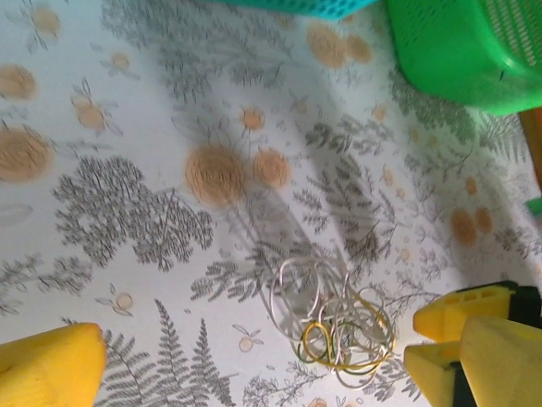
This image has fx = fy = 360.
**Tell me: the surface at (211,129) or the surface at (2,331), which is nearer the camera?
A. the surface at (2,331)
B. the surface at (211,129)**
A

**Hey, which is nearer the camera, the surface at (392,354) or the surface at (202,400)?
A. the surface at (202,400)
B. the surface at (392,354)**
A

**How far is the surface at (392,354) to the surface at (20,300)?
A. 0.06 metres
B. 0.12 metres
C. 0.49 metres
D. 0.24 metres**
D

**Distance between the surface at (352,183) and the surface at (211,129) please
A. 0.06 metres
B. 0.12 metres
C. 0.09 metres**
B

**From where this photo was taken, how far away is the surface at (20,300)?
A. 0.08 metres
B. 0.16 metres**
B

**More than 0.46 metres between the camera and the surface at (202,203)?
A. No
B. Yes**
A

